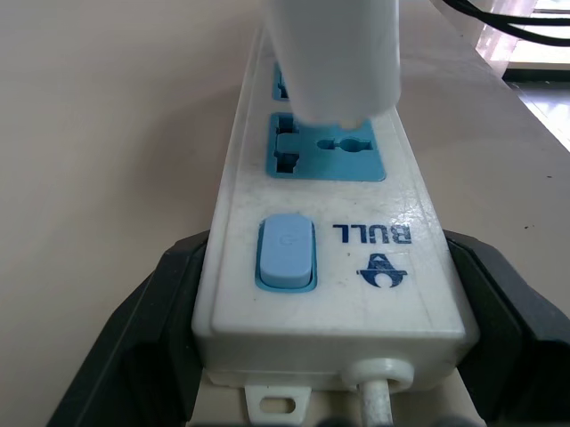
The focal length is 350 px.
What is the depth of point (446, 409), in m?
0.08
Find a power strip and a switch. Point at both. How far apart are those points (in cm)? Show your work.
Power strip: pixel (385, 313), depth: about 6.9 cm
Switch: pixel (286, 257), depth: about 7.3 cm
Offset in the image plane: about 2.2 cm
Depth offset = 7.3 - 6.9 = 0.4 cm
Straight-line distance = sqrt(offset in the image plane^2 + depth offset^2) = sqrt(2.2^2 + 0.4^2) = 2.2 cm
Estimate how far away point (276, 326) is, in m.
0.07
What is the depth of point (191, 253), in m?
0.08
